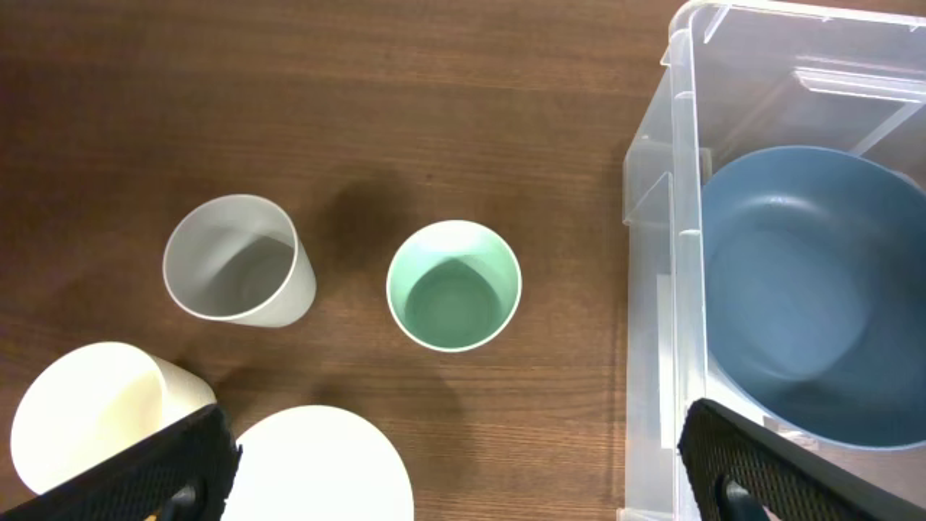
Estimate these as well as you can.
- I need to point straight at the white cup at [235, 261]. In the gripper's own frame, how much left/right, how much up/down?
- Aligning the claw with the white cup at [235, 261] in gripper coordinates takes 16.2 cm to the left and 7.4 cm down.
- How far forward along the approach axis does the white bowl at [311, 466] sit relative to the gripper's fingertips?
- 14.5 cm more.
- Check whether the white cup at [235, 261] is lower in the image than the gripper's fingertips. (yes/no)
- No.
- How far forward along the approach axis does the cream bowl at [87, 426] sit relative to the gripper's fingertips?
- 13.6 cm more.
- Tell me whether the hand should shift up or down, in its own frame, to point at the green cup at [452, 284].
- For pointing at the green cup at [452, 284], the required vertical shift in the tool frame is down.
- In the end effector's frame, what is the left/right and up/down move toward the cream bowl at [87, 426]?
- Move the gripper 22.6 cm to the left and 14.0 cm down.
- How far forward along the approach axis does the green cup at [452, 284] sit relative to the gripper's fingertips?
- 23.5 cm more.
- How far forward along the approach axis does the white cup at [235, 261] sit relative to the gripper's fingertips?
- 22.7 cm more.
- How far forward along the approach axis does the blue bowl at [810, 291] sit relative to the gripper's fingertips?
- 24.1 cm more.
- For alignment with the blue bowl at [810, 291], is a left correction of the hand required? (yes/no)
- No.
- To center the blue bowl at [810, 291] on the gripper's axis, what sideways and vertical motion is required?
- The in-plane displacement from the gripper axis to the blue bowl at [810, 291] amounts to 26.6 cm to the right and 10.5 cm down.
